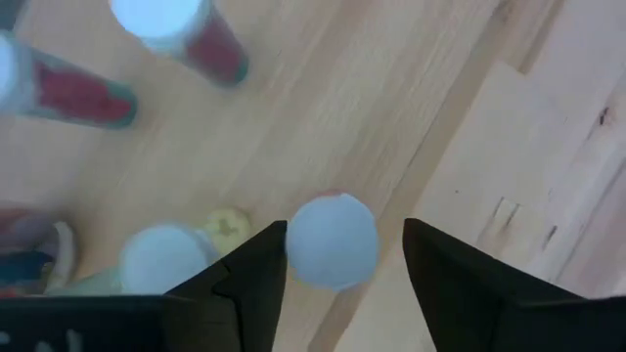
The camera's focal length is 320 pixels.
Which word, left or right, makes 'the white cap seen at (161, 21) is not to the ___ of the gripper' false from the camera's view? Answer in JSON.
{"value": "left"}

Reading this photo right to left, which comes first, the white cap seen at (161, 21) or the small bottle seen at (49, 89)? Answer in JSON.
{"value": "the white cap"}

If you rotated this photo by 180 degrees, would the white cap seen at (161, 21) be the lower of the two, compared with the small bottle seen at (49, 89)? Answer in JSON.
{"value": "yes"}

